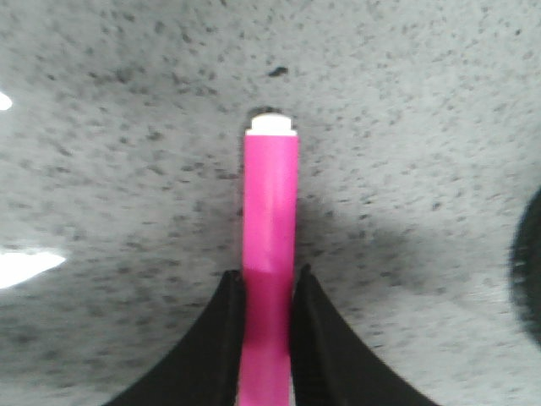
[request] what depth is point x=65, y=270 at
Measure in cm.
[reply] Depth: 10.7 centimetres.
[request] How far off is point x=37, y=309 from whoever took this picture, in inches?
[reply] Its depth is about 4.2 inches.
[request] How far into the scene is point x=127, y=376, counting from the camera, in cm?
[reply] The depth is 11.4 centimetres.
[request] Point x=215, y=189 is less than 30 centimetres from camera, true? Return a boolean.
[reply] true
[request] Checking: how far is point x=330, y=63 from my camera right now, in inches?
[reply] 4.7 inches from the camera.
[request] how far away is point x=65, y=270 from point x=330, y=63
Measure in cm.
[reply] 9.0 centimetres
